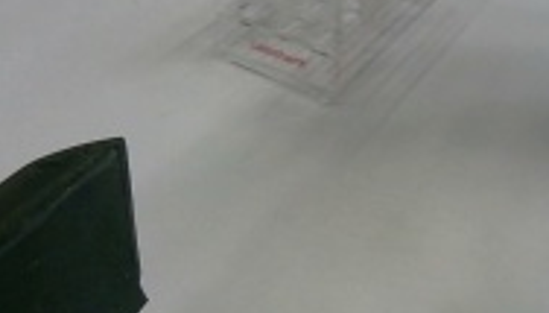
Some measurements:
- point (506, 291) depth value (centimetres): 26.3
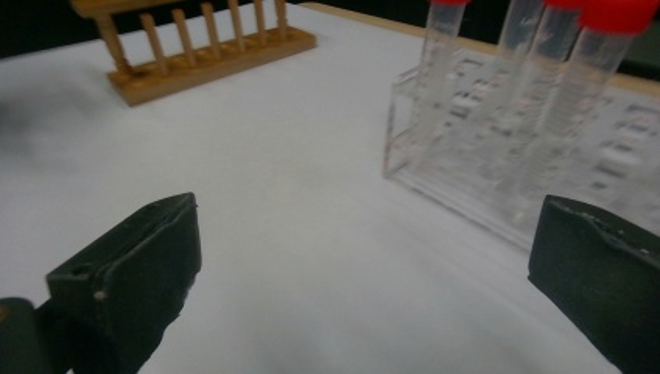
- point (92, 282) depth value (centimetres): 5.3
